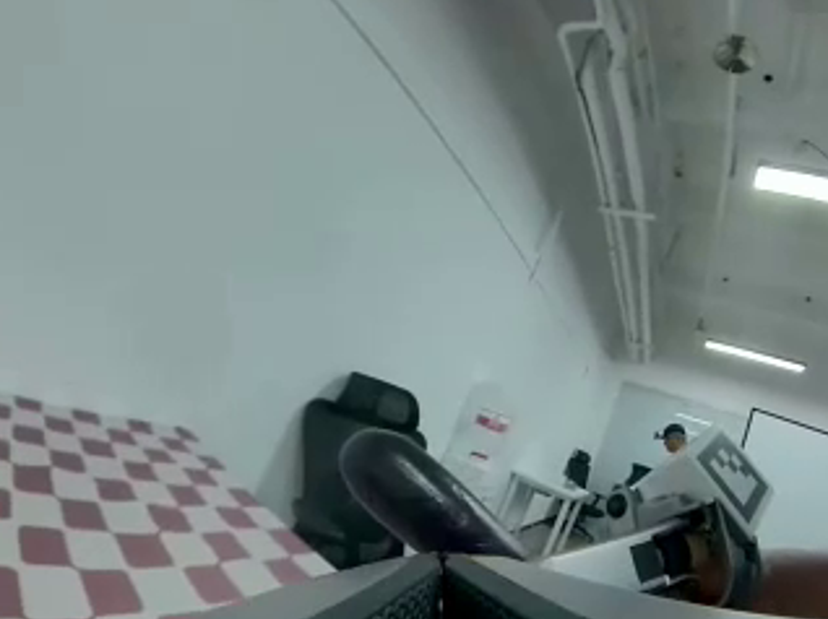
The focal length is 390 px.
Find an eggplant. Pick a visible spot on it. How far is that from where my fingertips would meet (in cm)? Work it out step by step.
Where the fingertips would meet: at (465, 536), depth ≈ 11.0 cm
Eggplant: at (415, 487), depth ≈ 18.3 cm
Ahead = object depth - fingertip depth = 18.3 - 11.0 = 7.3 cm
Right of the fingertips ≈ -1.9 cm
Down from the fingertips ≈ 1.0 cm
Total distance = sqrt(ahead^2 + right^2 + down^2) = sqrt(7.3^2 + (-1.9)^2 + 1.0^2) = 7.6 cm
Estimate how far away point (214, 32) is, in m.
0.75
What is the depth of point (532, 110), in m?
2.03
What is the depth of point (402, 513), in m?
0.18
